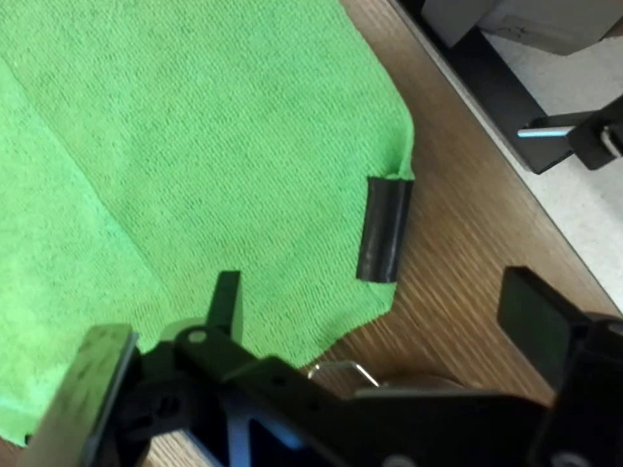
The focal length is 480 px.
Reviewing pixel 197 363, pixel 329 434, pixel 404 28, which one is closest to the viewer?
pixel 329 434

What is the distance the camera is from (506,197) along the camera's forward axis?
0.216 metres

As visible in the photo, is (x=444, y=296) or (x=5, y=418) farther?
(x=5, y=418)

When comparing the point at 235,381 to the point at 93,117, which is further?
the point at 93,117

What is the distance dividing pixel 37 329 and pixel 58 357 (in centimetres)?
2.1

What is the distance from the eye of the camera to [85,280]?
10.17 inches

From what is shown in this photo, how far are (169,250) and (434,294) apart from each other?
136mm

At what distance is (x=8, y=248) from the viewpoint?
261 millimetres

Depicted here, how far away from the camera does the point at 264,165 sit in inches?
9.04

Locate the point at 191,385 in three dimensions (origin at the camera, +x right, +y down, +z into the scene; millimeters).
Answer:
(-28, 35, 108)

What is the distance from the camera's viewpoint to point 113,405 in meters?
0.089

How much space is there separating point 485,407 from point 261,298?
0.162 m

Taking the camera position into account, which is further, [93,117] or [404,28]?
[93,117]

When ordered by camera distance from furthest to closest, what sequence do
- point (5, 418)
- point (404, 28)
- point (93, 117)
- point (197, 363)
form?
point (5, 418) > point (93, 117) > point (404, 28) > point (197, 363)

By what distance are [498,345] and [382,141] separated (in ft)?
0.370

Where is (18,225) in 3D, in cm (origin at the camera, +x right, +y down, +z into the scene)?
(-16.2, -0.4, 25.7)

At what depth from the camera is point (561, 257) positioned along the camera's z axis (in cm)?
21.8

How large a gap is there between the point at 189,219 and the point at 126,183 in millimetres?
38

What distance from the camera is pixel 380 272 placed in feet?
0.721

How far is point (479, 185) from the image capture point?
217 mm

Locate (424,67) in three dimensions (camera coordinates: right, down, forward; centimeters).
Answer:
(5.0, -7.3, 21.2)

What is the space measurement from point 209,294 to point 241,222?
0.142 feet

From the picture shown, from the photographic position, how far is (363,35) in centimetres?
21.4
